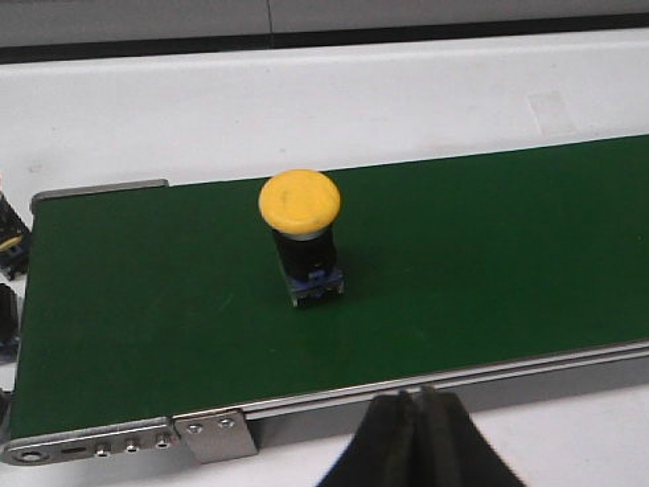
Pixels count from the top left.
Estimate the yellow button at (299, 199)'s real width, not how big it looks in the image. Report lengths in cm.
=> 3.7 centimetres
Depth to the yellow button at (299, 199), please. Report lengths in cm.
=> 30.0 centimetres
